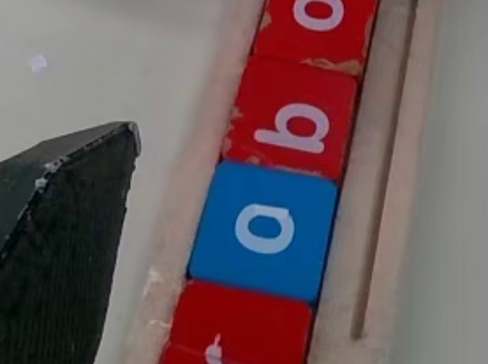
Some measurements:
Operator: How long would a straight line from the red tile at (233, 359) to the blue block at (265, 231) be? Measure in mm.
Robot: 30 millimetres
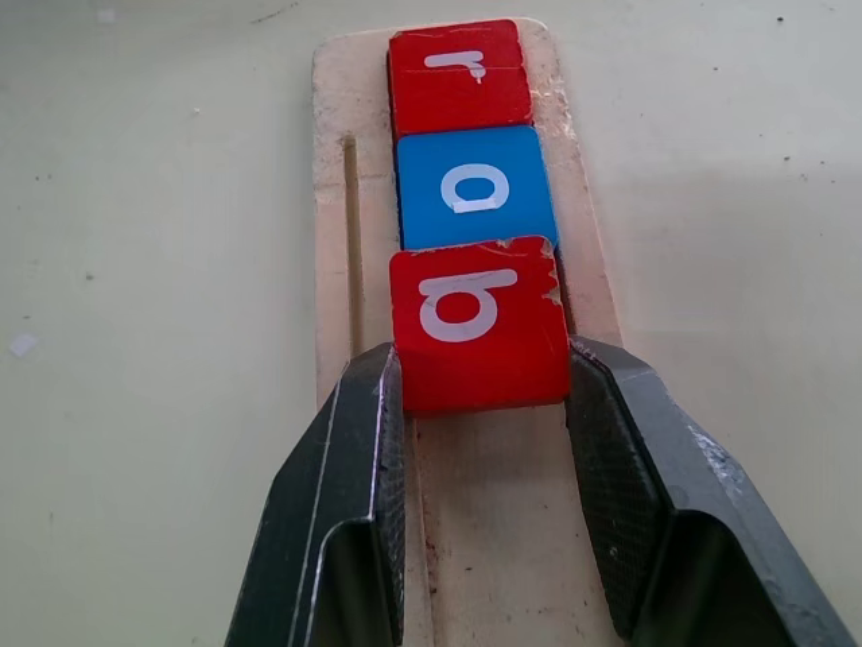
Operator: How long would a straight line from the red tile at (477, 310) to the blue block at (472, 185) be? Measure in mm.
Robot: 31 millimetres
